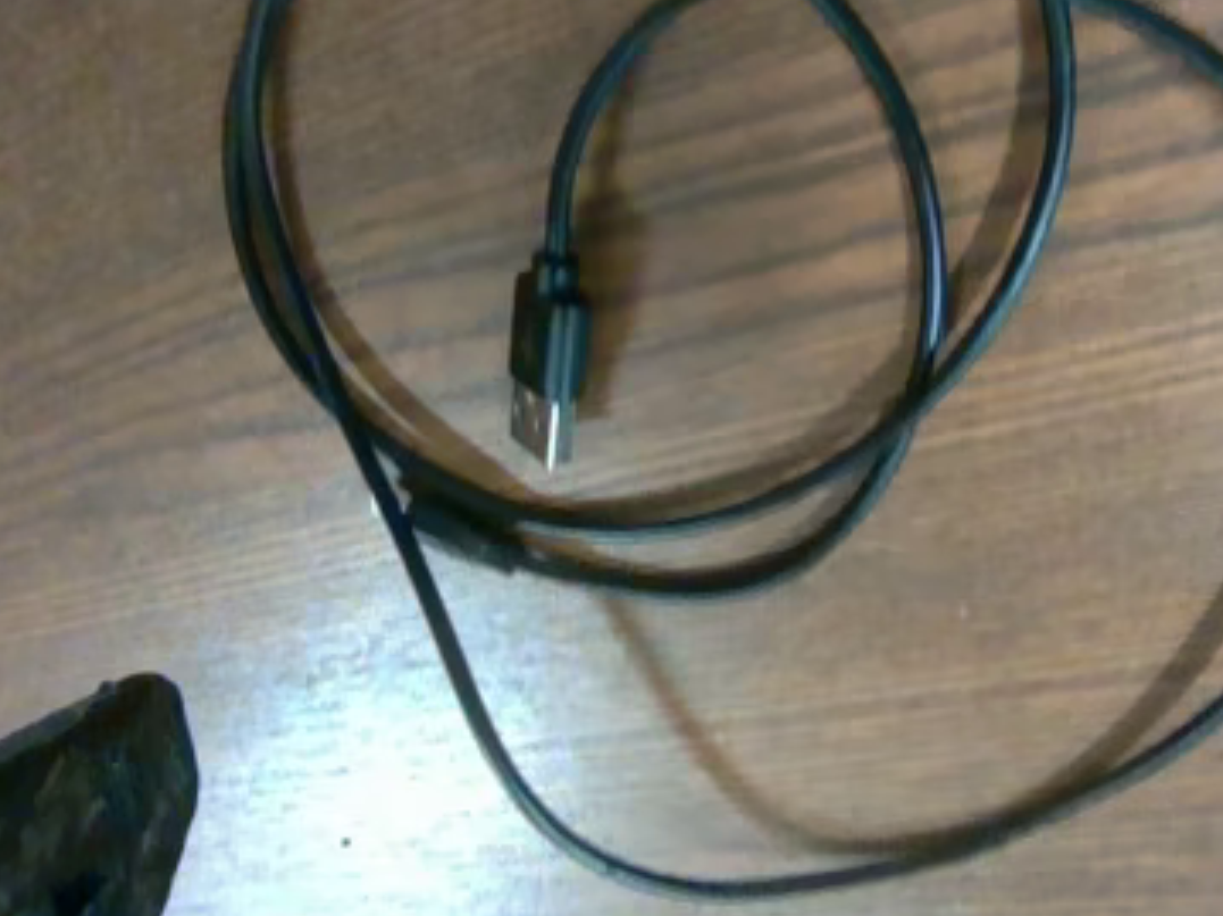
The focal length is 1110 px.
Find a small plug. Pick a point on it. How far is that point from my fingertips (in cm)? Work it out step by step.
Where the fingertips would meet: at (730, 743), depth ≈ 9.5 cm
Small plug: at (550, 335), depth ≈ 17.0 cm
Forward = object depth - fingertip depth = 17.0 - 9.5 = 7.5 cm
Right of the fingertips ≈ -2.8 cm
Down from the fingertips ≈ -3.5 cm
Total distance = √(forward² + right² + down²) = √(7.5² + (-2.8)² + (-3.5)²) = 8.7 cm
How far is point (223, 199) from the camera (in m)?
0.192
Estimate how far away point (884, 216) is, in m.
0.160
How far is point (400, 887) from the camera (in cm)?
23.2
